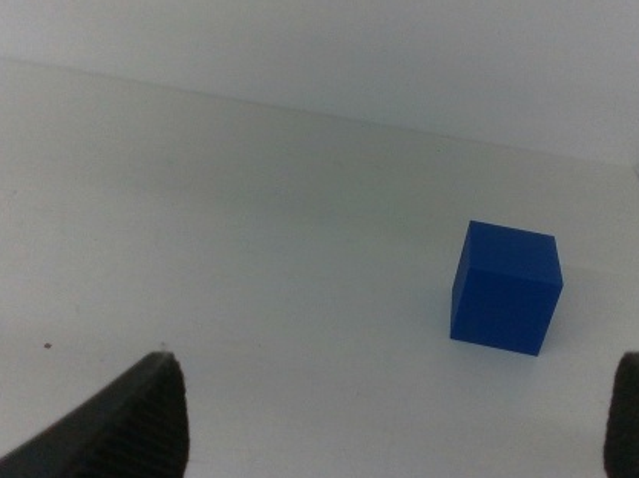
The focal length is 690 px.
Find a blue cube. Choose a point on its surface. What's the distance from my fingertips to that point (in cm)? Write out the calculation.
Where the fingertips would meet: pixel (394, 411), depth ≈ 11.9 cm
Blue cube: pixel (503, 285), depth ≈ 35.8 cm
Ahead = object depth - fingertip depth = 35.8 - 11.9 = 23.9 cm
Right of the fingertips ≈ 7.1 cm
Down from the fingertips ≈ 0.0 cm
Distance = √(ahead² + right² + down²) = √(23.9² + 7.1² + 0.0²) = 24.9 cm
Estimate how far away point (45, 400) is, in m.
0.309
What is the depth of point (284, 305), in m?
0.391
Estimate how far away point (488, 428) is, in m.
0.333
